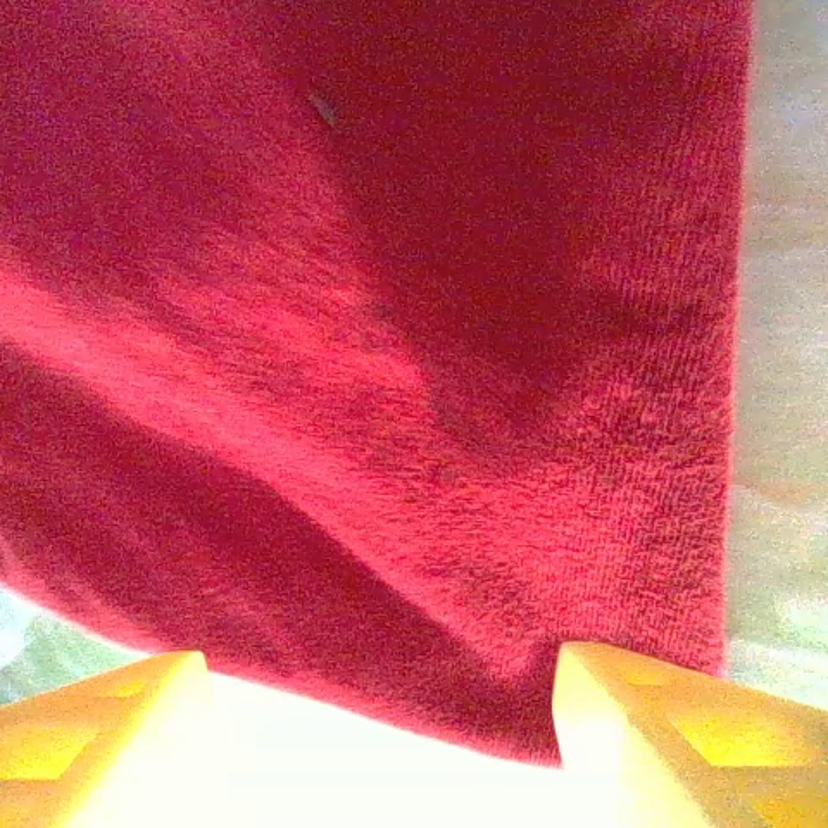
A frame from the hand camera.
Relative to my gripper, is the red cloth at (302, 323) on the left or the right? Reply in plain English.
I'd say left.

Compute the distance along the gripper's forward axis from the finger tips to the red cloth at (302, 323). Reply in plain English.
That'd be 0.026 m.

